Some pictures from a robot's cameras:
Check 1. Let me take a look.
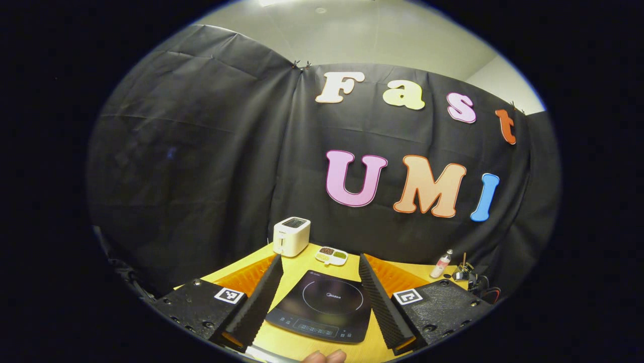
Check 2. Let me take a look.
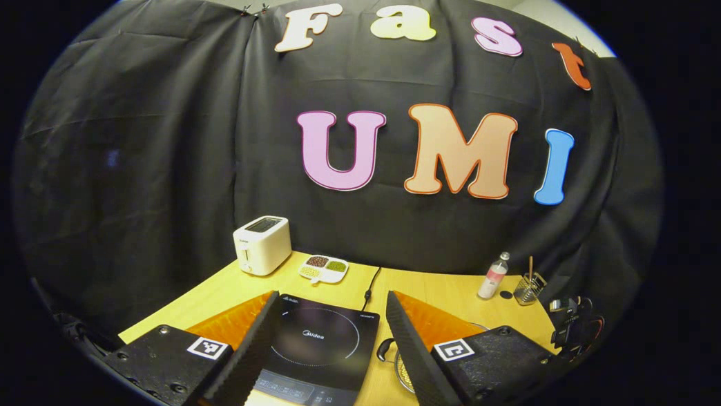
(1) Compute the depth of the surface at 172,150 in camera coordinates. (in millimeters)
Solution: 528mm
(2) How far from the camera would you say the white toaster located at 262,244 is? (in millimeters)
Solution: 597mm
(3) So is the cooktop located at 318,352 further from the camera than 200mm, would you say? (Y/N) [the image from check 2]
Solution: Y
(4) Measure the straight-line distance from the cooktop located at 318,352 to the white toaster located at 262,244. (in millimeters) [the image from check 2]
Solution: 390mm
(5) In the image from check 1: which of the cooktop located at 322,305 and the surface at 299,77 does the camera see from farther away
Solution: the surface at 299,77
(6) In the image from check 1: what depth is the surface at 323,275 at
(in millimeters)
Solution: 519mm
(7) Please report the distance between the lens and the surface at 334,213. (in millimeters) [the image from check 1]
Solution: 835mm
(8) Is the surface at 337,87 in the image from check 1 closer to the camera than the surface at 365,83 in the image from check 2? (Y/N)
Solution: N
